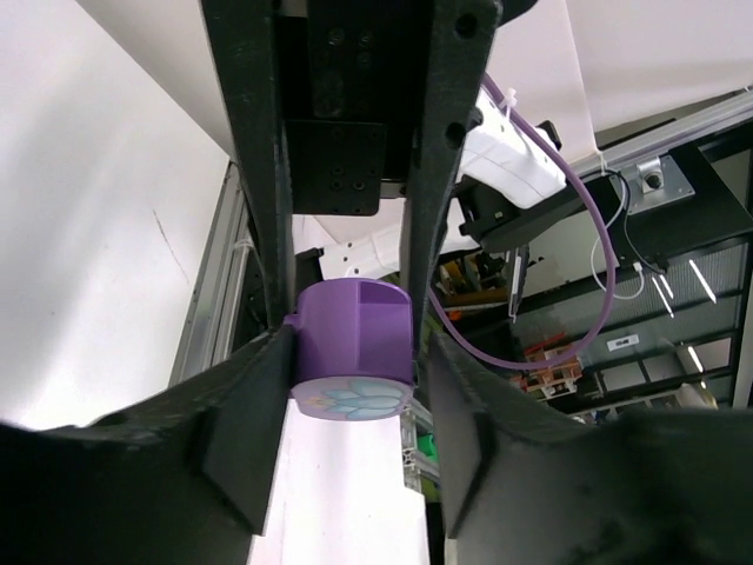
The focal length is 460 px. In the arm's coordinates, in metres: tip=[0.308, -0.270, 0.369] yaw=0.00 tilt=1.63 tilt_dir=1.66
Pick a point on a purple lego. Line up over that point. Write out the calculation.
Purple lego: at (354, 367)
Spot straight below the gripper: (357, 338)
Gap right in the image ≈ -0.006 m
Gap up in the image ≈ -0.016 m
Image right, in the arm's axes = (cos(yaw), sin(yaw)) = (cos(0.00), sin(0.00)) = (1.000, 0.000)
Image up, in the arm's axes = (-sin(yaw), cos(yaw)) = (0.000, 1.000)
Move = gap right * image right + gap up * image up = -0.006 * (1.000, 0.000) + (-0.016) * (0.000, 1.000) = (-0.006, -0.016) m
Goal = tip + move = (0.308, -0.270) + (-0.006, -0.016) = (0.302, -0.286) m
Length of the move = sqrt((-0.006)^2 + (-0.016)^2) = 0.017 m
Lined up before moving (within 0.02 m)? 0.017 < 0.02, so yes
